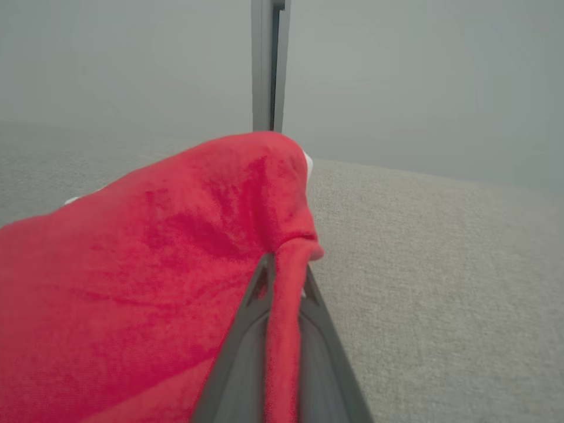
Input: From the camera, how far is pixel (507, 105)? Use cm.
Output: It's about 51.1 cm away.
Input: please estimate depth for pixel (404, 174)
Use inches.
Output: About 11.7 in from the camera.
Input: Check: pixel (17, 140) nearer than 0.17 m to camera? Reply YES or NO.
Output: NO
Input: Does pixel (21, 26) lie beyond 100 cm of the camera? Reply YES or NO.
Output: NO
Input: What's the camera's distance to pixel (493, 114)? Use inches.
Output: Approximately 20.7 in.
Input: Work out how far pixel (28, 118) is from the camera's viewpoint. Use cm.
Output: Its depth is about 71.7 cm.
